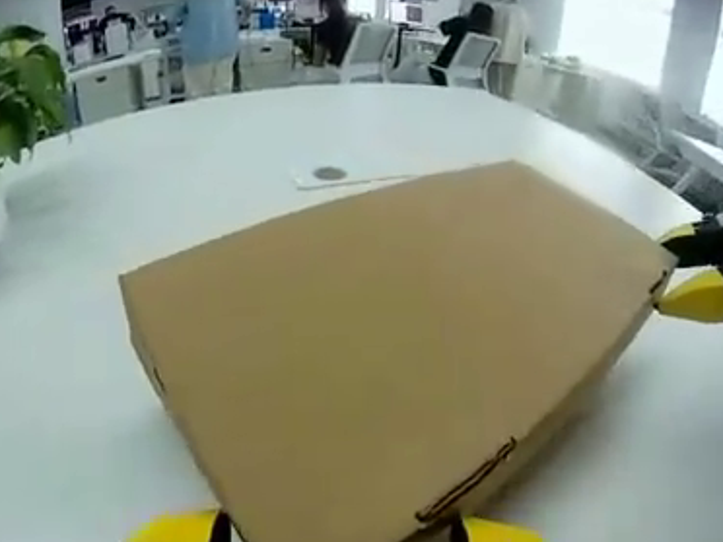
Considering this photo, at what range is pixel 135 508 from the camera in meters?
0.159

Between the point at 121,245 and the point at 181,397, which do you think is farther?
the point at 121,245

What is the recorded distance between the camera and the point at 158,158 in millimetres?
541

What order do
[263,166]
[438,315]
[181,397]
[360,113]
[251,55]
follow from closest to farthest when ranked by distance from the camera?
[181,397] < [438,315] < [263,166] < [360,113] < [251,55]

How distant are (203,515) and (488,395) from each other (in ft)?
0.296

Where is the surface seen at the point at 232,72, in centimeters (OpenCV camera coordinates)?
(-85.0, -138.1, 247.2)

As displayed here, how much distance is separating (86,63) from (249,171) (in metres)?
5.367

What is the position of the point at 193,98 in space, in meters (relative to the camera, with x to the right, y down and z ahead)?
(-1.103, -1.204, 2.434)

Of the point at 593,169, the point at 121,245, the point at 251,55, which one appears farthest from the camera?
the point at 251,55

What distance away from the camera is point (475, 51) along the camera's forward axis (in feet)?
8.483

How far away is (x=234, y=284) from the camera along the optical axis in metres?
0.150

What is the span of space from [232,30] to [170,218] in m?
2.459

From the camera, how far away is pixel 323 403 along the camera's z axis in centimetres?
11.2

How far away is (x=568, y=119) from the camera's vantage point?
159.70 inches

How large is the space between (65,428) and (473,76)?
319.2 cm

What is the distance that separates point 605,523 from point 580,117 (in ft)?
15.916

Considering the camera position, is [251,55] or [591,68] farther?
[591,68]

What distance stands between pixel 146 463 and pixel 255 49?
2954mm

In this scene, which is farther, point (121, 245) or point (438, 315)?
point (121, 245)

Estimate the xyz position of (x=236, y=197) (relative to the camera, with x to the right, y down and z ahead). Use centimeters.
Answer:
(-13.5, -8.3, 43.0)

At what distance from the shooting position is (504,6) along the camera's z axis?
2601 millimetres

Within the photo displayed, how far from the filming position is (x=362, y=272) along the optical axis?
16.1 cm

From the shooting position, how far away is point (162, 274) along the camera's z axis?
15.3 centimetres
